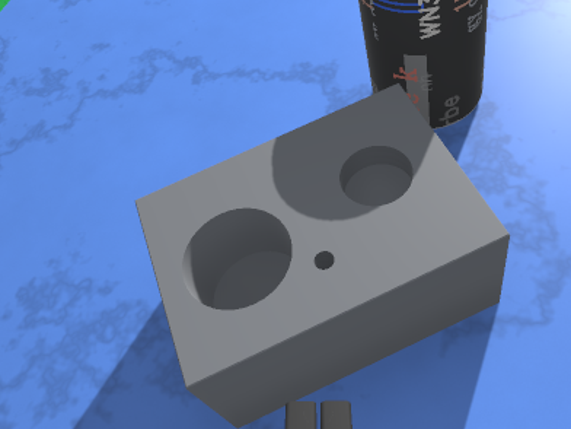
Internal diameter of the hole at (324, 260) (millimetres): 8
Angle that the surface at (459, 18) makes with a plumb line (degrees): 0
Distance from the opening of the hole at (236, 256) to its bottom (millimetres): 41
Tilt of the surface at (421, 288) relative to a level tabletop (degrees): 90
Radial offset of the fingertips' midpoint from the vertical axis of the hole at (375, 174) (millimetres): 120
